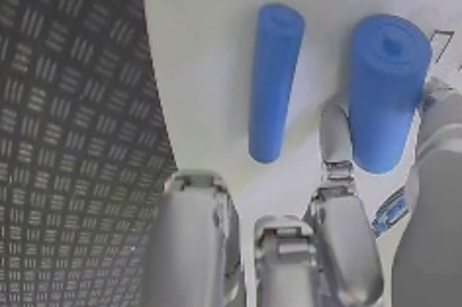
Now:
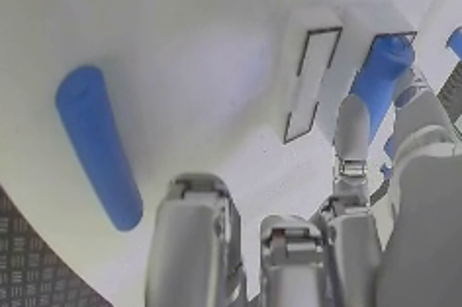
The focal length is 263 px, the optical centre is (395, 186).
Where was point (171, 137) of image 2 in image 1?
[310, 92]
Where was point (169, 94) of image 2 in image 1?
[322, 52]
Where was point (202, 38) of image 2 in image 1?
[360, 13]
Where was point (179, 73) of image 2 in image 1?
[336, 36]
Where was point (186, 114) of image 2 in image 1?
[328, 74]
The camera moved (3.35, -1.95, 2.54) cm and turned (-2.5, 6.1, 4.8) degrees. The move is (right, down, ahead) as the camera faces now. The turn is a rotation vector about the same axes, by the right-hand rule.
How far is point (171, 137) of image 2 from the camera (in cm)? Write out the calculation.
Match in image 1: (310, 92)
Lens distortion: too large to triangulate
Depth ≈ 7.8 cm
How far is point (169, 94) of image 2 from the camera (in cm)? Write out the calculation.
Match in image 1: (322, 52)
Lens distortion: too large to triangulate
Depth ≈ 6.8 cm
